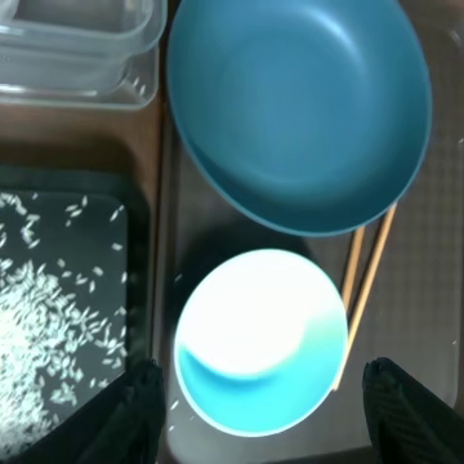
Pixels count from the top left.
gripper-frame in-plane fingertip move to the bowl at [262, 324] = 0.2 cm right, 13.0 cm down
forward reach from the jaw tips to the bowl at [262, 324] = 18.4 cm
